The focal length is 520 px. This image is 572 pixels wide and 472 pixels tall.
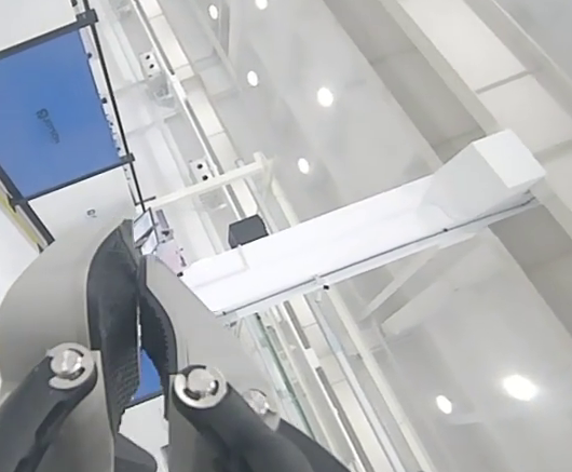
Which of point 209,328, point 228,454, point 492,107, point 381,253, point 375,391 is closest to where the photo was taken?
point 228,454

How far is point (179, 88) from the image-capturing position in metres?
5.304

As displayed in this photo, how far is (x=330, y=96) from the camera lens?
14.528ft

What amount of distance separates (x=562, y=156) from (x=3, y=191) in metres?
3.473

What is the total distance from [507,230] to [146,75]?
3.622 meters

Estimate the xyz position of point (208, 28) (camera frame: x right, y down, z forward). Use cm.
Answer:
(-86.3, -233.3, 555.9)

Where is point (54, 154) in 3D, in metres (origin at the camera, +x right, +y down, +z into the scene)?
(-1.609, -0.589, 3.189)

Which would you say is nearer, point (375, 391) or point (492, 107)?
point (492, 107)

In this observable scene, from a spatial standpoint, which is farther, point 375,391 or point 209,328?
point 375,391

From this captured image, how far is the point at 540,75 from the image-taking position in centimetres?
332.2

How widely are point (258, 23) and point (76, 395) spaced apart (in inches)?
204.05

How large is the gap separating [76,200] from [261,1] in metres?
2.557

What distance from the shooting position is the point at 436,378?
14.872 feet

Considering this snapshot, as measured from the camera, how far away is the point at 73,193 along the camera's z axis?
3694 millimetres

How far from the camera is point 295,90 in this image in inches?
184.84

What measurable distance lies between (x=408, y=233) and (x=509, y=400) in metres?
1.400

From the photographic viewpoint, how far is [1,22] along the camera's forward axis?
86.23 inches

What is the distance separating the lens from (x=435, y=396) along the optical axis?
459.7 cm

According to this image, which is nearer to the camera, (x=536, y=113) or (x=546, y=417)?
(x=536, y=113)

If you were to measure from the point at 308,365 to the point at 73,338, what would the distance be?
536.3 centimetres

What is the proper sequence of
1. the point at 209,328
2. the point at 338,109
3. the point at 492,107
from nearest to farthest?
the point at 209,328, the point at 492,107, the point at 338,109

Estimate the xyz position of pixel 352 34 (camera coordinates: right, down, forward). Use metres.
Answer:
(0.464, -1.555, 4.150)

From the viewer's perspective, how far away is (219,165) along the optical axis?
530.9 centimetres
